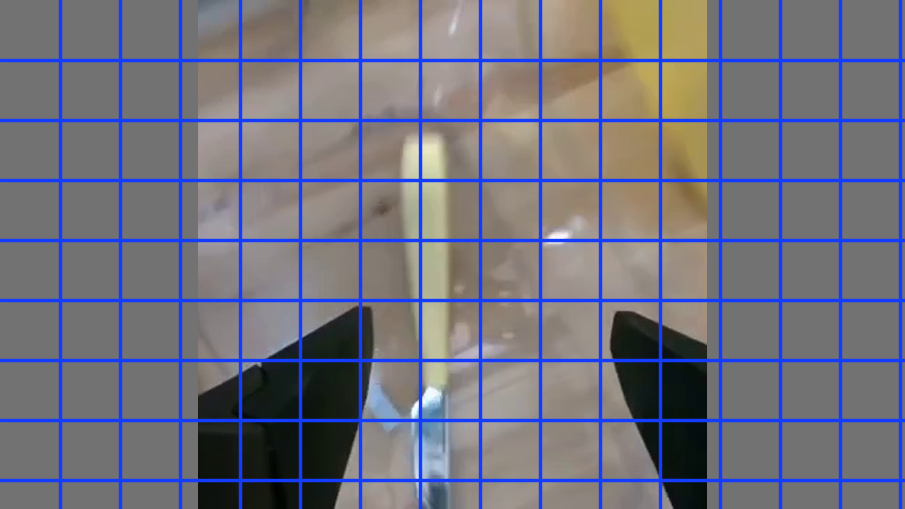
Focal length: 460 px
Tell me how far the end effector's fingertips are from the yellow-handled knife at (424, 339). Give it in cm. 10.7 centimetres
